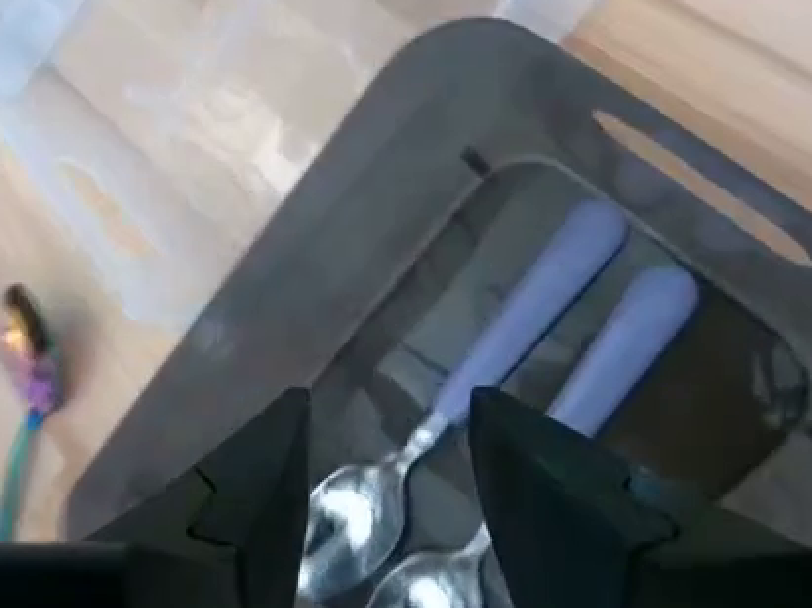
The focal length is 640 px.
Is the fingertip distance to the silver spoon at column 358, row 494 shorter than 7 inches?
Yes
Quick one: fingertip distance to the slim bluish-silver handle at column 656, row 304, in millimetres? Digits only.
121
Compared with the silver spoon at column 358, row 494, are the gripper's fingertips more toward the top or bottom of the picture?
Top
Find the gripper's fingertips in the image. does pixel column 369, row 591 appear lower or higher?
Lower
